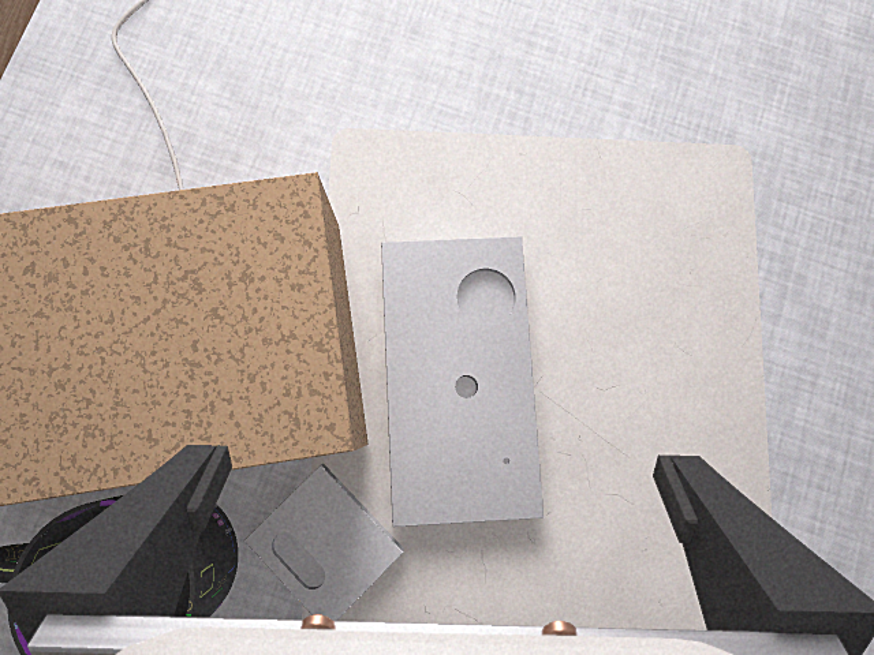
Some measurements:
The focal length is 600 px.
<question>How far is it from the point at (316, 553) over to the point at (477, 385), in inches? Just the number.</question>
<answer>5</answer>
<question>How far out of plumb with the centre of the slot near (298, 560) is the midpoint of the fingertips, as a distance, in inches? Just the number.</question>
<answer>4</answer>
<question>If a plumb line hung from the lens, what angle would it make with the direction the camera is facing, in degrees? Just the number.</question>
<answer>9</answer>
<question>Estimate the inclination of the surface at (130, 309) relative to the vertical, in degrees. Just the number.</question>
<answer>90</answer>
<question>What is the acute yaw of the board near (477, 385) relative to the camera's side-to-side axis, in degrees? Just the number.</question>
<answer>87</answer>
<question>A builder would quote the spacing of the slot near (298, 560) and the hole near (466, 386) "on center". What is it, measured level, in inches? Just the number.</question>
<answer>6</answer>
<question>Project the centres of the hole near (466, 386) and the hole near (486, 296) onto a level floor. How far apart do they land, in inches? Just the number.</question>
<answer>2</answer>
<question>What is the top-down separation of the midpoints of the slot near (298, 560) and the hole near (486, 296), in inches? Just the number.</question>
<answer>8</answer>
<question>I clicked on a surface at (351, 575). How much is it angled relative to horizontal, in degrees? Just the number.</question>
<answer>0</answer>
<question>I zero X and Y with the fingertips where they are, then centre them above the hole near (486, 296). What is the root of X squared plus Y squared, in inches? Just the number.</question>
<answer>4</answer>
